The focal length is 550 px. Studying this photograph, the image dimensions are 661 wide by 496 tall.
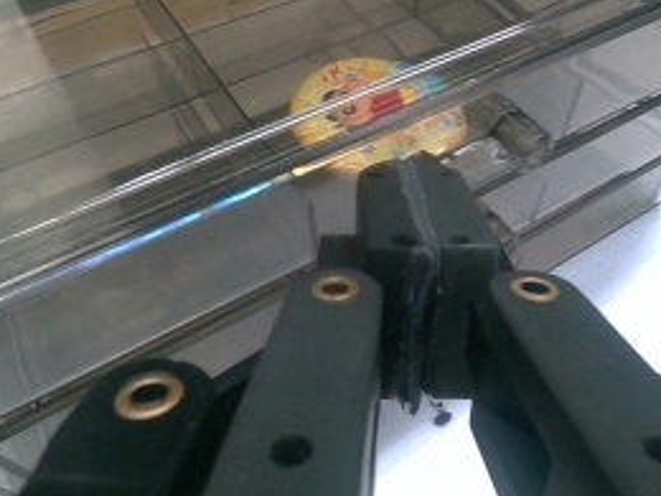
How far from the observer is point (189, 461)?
58 millimetres

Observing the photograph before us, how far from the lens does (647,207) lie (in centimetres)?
20.3

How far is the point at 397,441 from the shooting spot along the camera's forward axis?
6.41 inches

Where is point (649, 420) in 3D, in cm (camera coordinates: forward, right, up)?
(5.4, 3.3, -1.8)

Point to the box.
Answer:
(143, 194)

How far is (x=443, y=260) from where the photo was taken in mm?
86

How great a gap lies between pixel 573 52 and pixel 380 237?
0.062 m

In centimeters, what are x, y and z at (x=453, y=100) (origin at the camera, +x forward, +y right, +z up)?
(10.5, 2.4, 2.8)

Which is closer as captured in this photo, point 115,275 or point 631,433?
point 631,433

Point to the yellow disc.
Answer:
(374, 108)

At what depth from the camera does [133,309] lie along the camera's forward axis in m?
0.103

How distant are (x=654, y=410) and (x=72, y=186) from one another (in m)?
0.220

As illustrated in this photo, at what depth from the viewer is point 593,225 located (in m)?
0.186

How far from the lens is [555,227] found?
0.565 ft

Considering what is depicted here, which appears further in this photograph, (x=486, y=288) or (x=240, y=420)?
(x=486, y=288)

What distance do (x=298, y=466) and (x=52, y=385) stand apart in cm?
7.0

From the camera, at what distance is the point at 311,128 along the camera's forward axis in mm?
100

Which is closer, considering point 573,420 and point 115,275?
point 573,420
